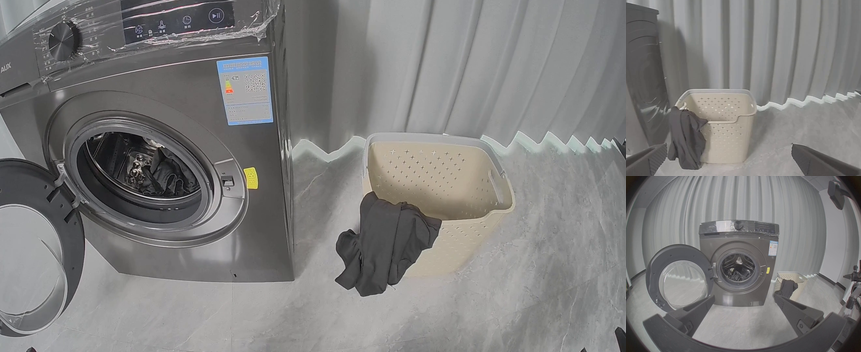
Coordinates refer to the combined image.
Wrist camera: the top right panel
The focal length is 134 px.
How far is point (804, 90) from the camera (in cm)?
119.8
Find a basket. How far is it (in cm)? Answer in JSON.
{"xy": [726, 123], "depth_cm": 57.2}
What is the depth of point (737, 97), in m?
0.794
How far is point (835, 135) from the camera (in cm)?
79.7
